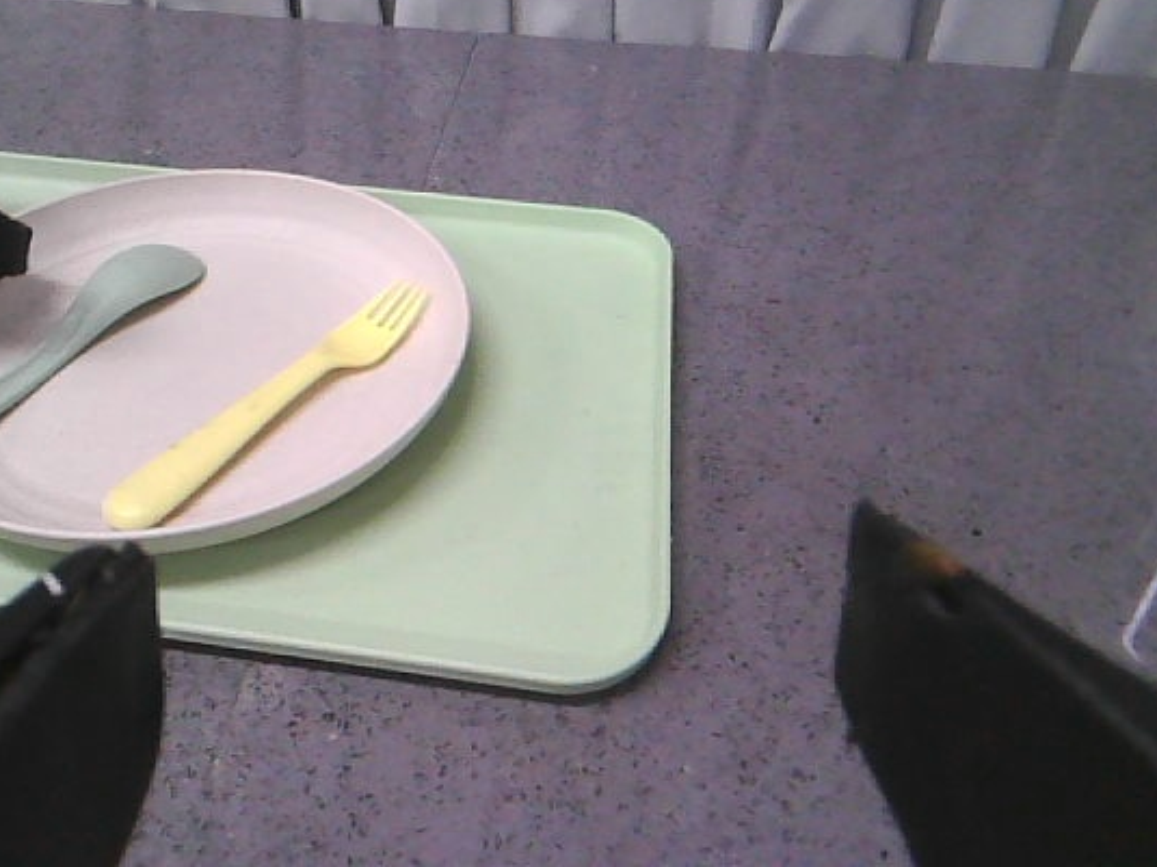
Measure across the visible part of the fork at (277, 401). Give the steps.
Actual size ≈ 16.0 cm
Edges: (109, 525), (425, 294)
Size in the image = √((425 - 109)² + (525 - 294)²) = 391 px
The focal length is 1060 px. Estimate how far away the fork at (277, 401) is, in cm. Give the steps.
Depth = focal length × actual size / size in the image = 1060 × 16.0 / 391 = 43.4 cm
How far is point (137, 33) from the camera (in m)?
0.713
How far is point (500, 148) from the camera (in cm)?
59.3
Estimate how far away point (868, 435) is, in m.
0.412
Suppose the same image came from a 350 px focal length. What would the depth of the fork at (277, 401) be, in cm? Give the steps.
Depth = focal length × actual size / size in the image = 350 × 16.0 / 391 = 14.3 cm
